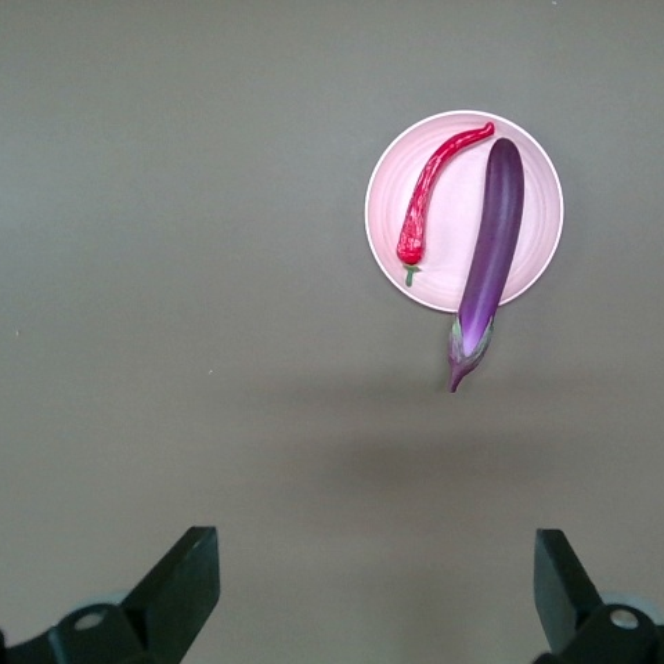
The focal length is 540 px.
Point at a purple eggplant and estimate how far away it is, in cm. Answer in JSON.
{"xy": [505, 176], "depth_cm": 49.8}
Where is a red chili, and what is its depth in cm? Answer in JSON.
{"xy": [410, 249], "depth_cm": 53.9}
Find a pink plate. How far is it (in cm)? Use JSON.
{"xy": [455, 206], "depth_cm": 54.8}
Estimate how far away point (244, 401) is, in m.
0.587
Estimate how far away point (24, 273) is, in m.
0.575
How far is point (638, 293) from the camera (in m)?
0.561
